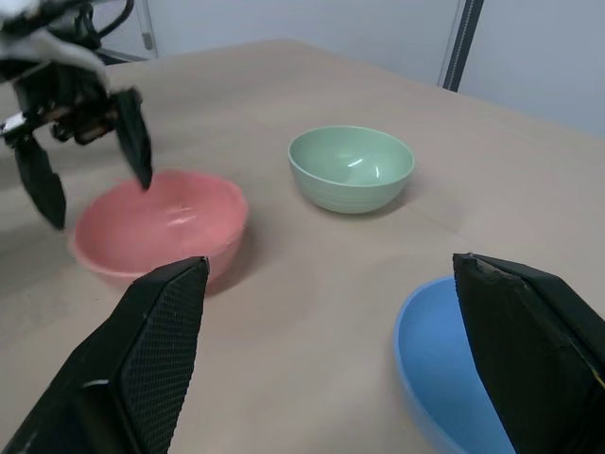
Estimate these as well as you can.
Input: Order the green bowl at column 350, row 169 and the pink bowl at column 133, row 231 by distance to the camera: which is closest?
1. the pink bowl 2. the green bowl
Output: 1
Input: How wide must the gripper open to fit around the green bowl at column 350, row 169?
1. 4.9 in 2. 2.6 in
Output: 1
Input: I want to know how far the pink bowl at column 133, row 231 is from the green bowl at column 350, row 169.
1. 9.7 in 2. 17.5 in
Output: 1
